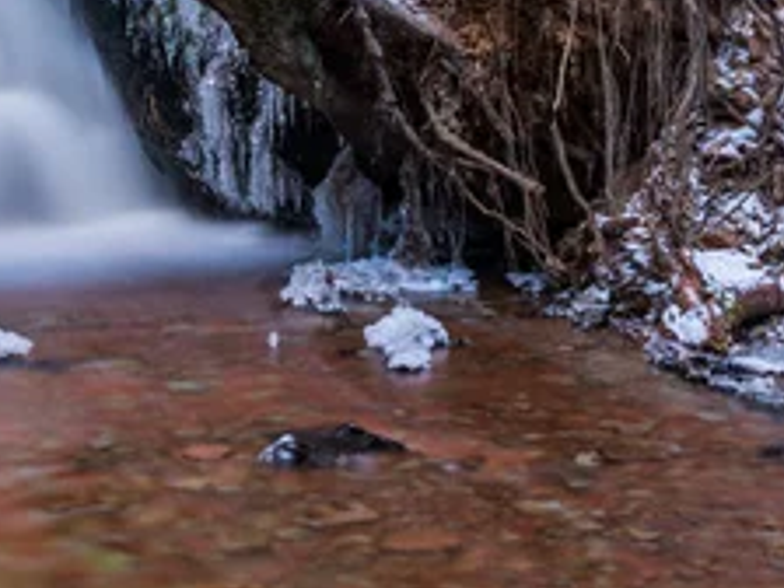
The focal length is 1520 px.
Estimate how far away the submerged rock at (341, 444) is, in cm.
365.6
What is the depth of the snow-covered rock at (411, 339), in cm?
463.3
